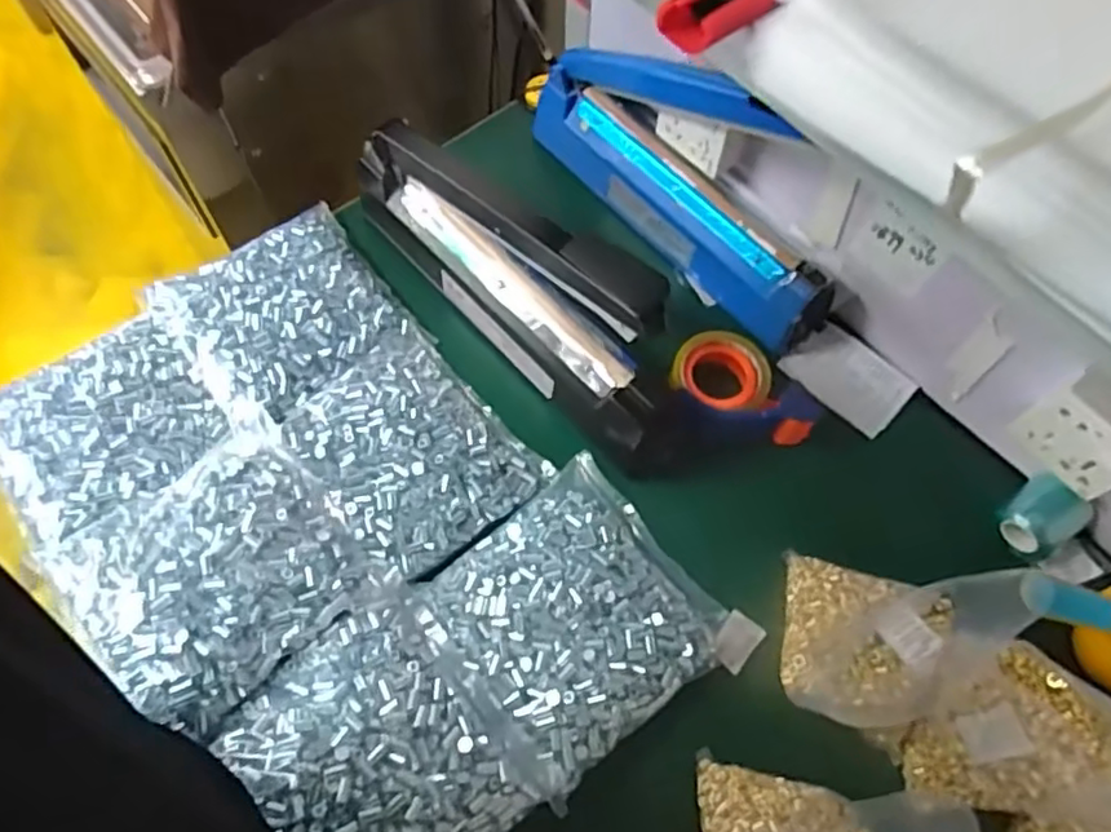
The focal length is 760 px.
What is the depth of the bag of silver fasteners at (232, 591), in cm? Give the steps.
Edge pixels: (112, 679), (321, 486)
Actual span ≈ 23.7 cm
Apparent span = √((321 - 112)² + (679 - 486)²) = 284 px
Distance = focal length × actual span / apparent span = 760 × 23.7 / 284 = 63.4 cm
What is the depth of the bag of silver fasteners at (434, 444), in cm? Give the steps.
Edge pixels: (350, 368), (476, 538)
Actual span ≈ 20.3 cm
Apparent span = √((476 - 350)² + (538 - 368)²) = 212 px
Distance = focal length × actual span / apparent span = 760 × 20.3 / 212 = 72.8 cm
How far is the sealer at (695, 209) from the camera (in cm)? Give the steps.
Edge pixels: (566, 51), (832, 305)
Actual span ≈ 36.7 cm
Apparent span = √((832 - 566)² + (305 - 51)²) = 368 px
Distance = focal length × actual span / apparent span = 760 × 36.7 / 368 = 75.8 cm
